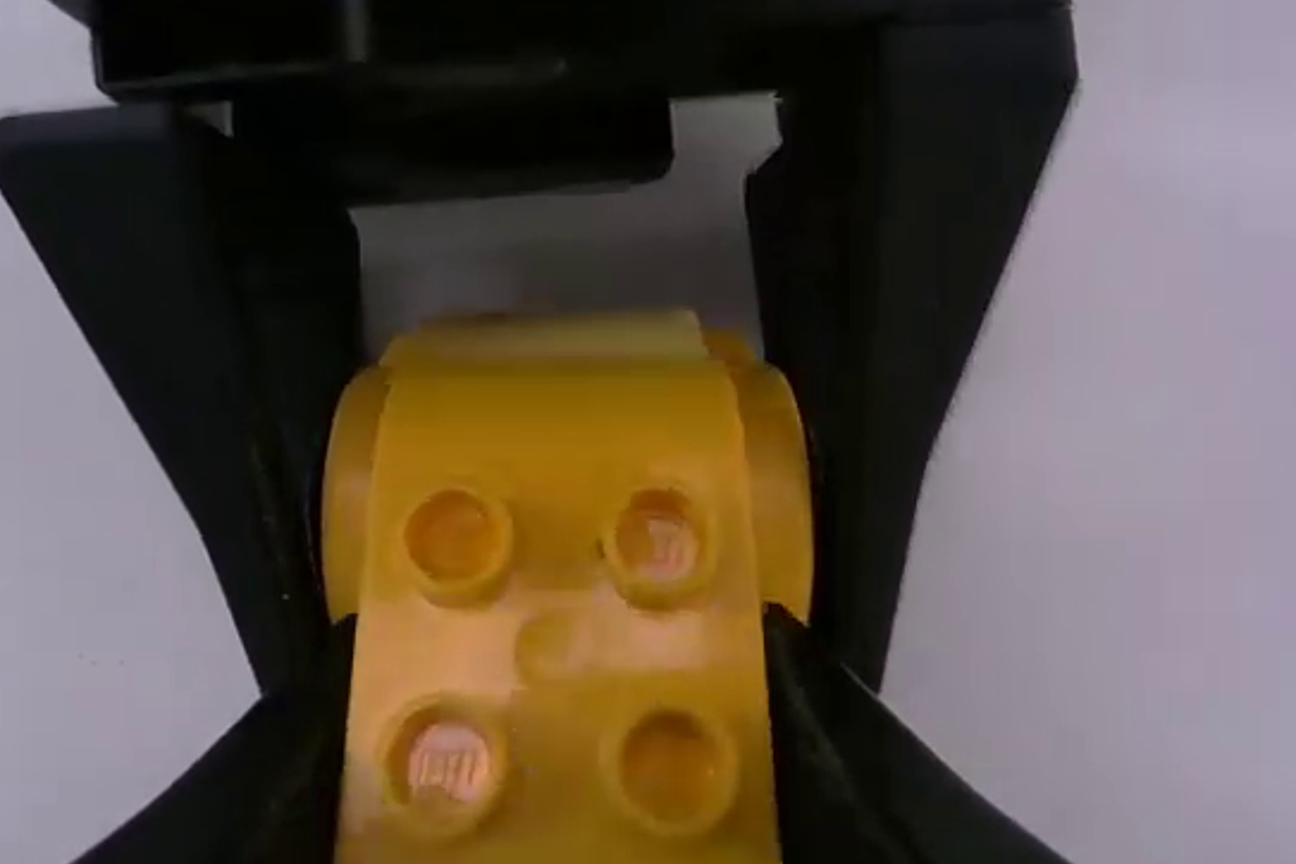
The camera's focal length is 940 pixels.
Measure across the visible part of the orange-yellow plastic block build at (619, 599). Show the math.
True span ≈ 4.4 cm
Endpoints: (332, 599), (805, 599)
Apparent span = 805 − 332 = 473 px
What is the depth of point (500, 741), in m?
0.07
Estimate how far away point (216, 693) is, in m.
0.12
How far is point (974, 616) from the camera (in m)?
0.12
